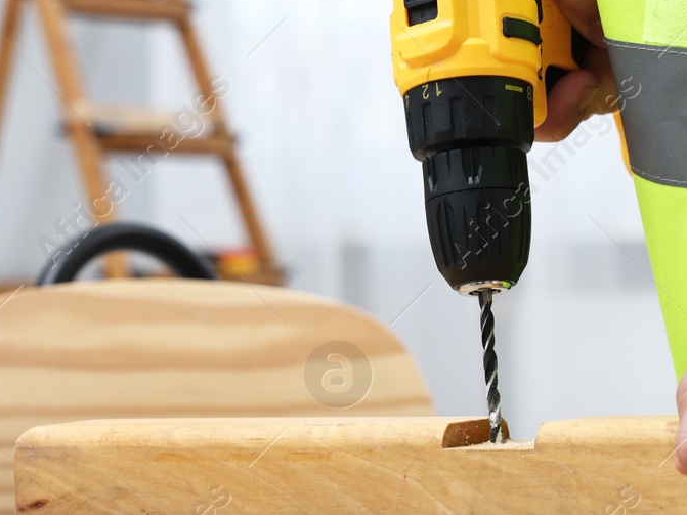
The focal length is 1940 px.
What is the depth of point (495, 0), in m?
0.692
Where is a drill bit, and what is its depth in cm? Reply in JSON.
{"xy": [491, 369], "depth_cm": 68.7}
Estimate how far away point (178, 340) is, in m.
0.871
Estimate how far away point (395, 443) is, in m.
0.592
